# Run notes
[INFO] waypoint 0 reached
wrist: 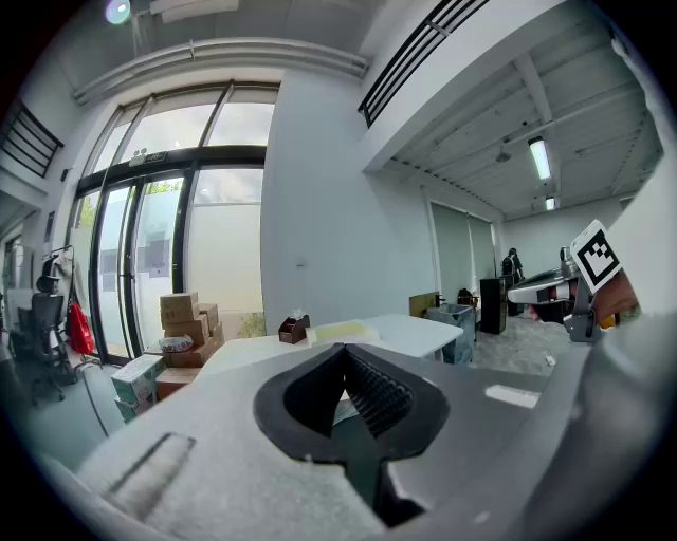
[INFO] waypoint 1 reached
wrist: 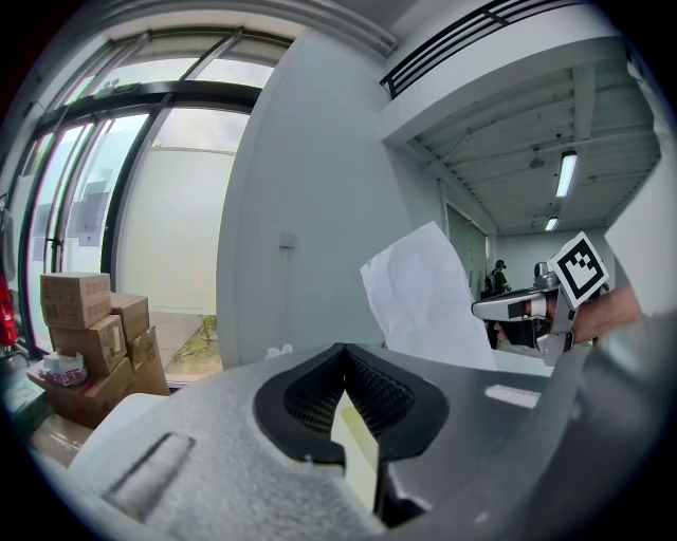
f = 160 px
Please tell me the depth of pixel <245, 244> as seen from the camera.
0.77 m

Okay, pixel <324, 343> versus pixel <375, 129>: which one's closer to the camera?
pixel <324, 343>

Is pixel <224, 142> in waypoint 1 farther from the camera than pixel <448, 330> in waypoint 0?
yes

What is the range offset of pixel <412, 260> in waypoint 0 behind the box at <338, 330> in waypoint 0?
1.17 m

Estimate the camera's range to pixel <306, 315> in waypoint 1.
0.93 m

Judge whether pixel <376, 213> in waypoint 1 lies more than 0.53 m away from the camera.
yes

